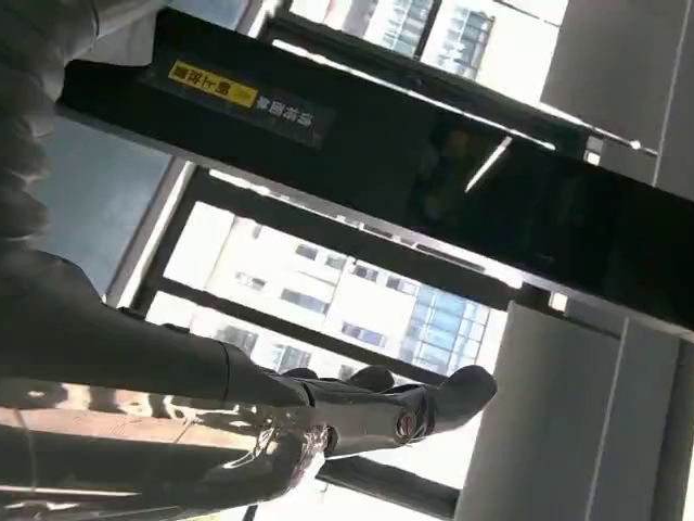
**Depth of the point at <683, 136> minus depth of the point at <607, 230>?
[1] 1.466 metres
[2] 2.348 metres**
[2] 2.348 metres

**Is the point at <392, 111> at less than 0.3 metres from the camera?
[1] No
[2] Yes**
[1] No

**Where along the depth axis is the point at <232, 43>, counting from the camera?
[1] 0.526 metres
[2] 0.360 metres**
[1] 0.526 metres

